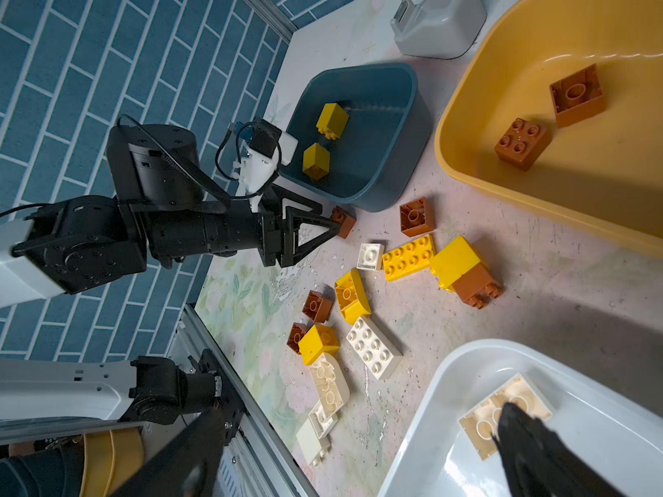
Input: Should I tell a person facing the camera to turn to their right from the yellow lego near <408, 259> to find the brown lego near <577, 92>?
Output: No
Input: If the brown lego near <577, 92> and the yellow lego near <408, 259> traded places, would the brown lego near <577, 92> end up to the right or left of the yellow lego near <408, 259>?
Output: Left
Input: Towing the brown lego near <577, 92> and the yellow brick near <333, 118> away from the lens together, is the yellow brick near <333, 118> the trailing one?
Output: No
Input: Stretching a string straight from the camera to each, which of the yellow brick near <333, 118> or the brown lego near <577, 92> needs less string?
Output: The brown lego
